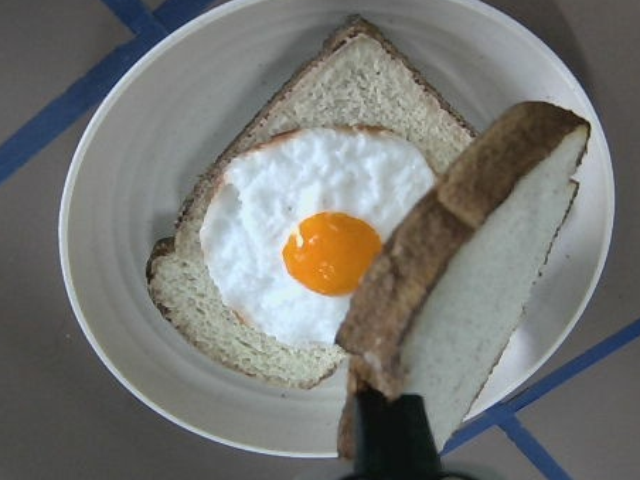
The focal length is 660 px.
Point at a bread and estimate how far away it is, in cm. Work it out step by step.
Location: (438, 303)
Opposite edges: (385, 395), (557, 108)
Span in pixels = sqrt((557 - 385)^2 + (395 - 108)^2) = 335 px
Real span: about 8.5 cm
Depth = focal length * real span / span in pixels = 660 * 8.5 / 335 = 16.7 cm
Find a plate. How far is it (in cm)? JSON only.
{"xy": [173, 112], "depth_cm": 22.1}
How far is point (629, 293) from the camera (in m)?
0.296
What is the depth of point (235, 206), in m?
0.224
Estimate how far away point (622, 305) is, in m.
0.299
